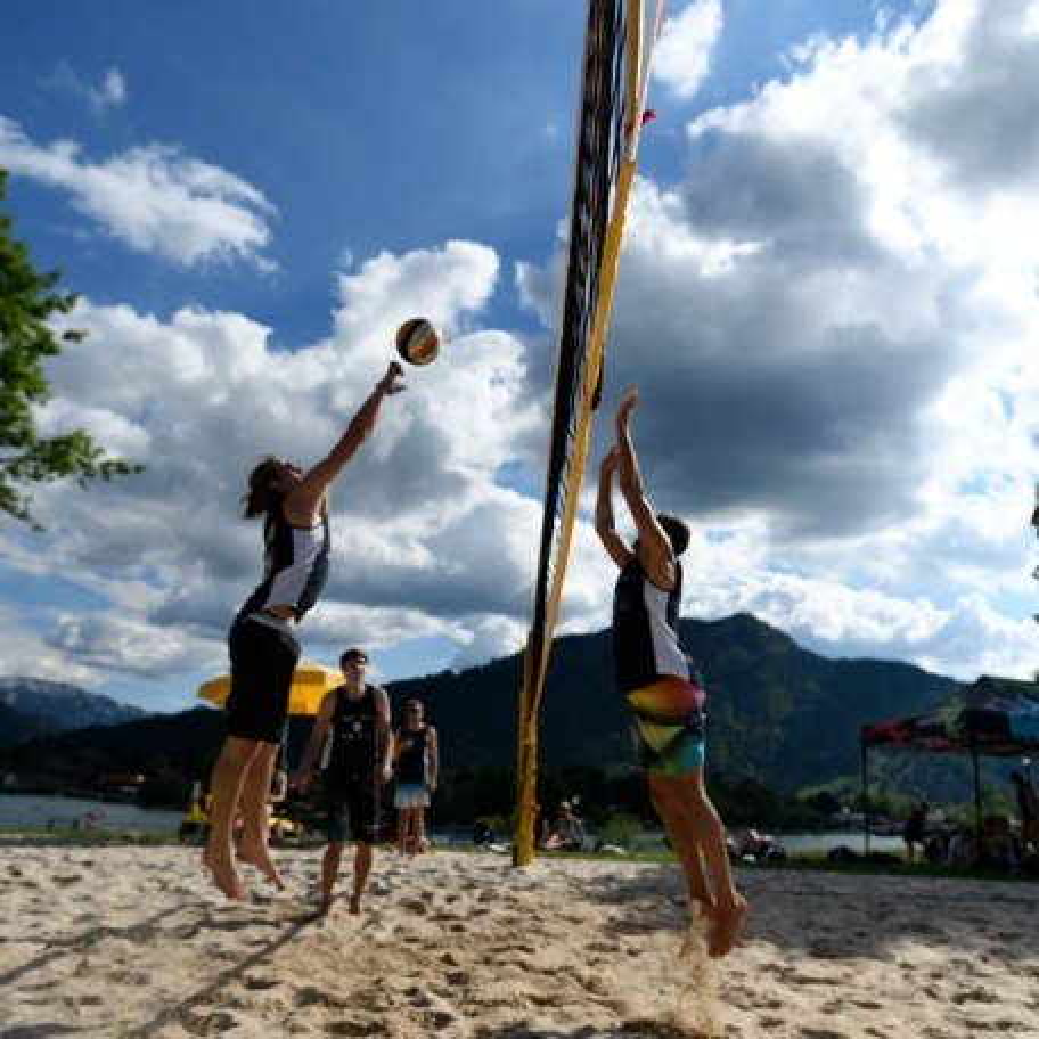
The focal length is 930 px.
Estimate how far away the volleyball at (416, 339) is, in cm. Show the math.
Endpoints: (419, 317), (419, 367)
Real size ≈ 22.1 cm
Apparent size = 367 - 317 = 50 px
Distance = focal length · real size / apparent size = 930 · 22.1 / 50 = 411.1 cm
